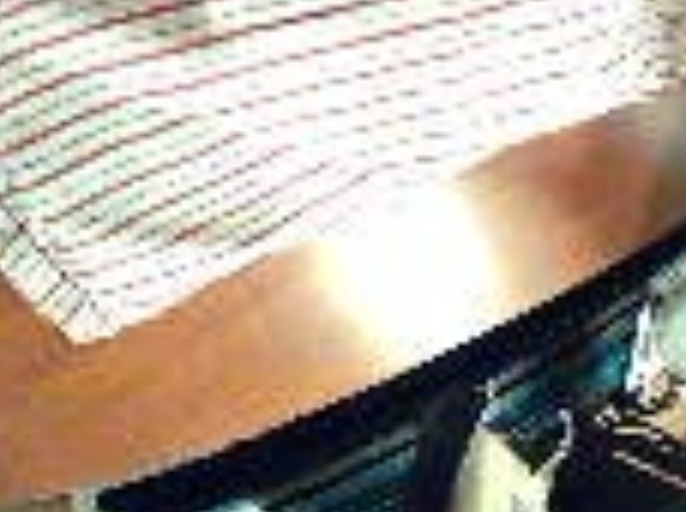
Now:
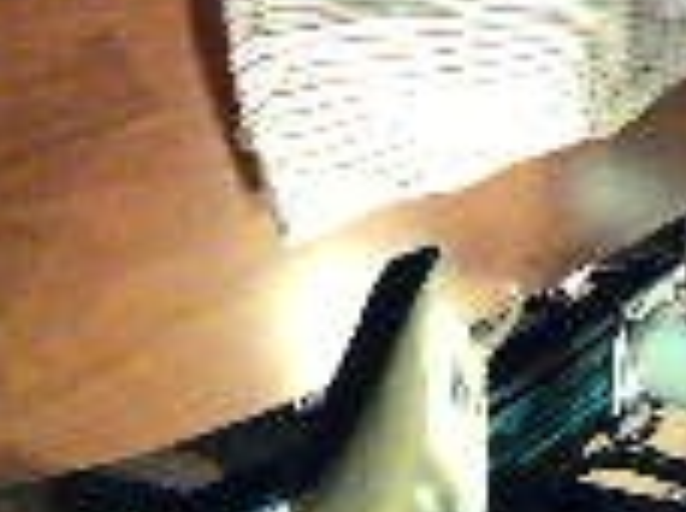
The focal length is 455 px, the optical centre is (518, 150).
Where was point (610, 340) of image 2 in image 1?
[634, 315]
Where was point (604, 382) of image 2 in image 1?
[623, 356]
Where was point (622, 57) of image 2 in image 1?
out of view
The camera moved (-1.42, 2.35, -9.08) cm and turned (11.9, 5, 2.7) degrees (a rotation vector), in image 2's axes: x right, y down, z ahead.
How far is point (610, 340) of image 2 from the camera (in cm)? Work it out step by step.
Same point in image 1: (634, 315)
Lens distortion: too large to triangulate
Depth by eye ≈ 45.7 cm
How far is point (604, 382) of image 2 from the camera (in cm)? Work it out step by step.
Same point in image 1: (623, 356)
Lens distortion: too large to triangulate
Depth by eye ≈ 47.1 cm
